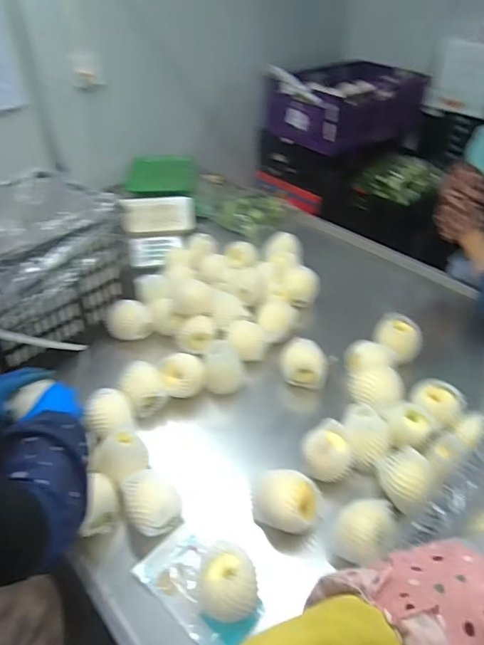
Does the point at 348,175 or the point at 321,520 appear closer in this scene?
the point at 321,520

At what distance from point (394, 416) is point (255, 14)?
1569 millimetres

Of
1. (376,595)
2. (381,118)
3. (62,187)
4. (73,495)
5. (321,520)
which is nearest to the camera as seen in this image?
(376,595)

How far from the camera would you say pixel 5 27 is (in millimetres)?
1248

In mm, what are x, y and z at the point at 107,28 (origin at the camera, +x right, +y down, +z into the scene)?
(-407, -891, 1399)

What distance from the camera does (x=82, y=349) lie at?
1048mm

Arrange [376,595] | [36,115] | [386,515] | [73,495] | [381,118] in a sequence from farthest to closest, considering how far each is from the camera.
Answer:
[381,118], [36,115], [386,515], [73,495], [376,595]

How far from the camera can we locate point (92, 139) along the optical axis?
1.545 metres

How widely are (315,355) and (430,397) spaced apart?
226 mm

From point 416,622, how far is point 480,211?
960 millimetres

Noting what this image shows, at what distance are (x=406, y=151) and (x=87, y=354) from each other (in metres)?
1.740

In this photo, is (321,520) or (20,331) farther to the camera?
(20,331)

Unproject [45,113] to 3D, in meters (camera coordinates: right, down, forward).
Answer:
(-0.601, -0.640, 1.412)

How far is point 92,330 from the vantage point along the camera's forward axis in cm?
105.6

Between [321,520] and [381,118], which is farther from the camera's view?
[381,118]

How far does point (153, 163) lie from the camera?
1538 millimetres

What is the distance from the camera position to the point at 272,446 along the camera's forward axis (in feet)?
2.944

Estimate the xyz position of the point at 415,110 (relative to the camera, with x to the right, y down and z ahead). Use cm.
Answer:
(73.8, -90.1, 196.1)

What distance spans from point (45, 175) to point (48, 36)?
521mm

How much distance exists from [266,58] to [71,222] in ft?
4.195

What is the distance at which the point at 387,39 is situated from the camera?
1.799 m

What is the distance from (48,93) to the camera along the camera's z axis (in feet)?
4.559

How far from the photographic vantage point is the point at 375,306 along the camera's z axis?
60.54 inches
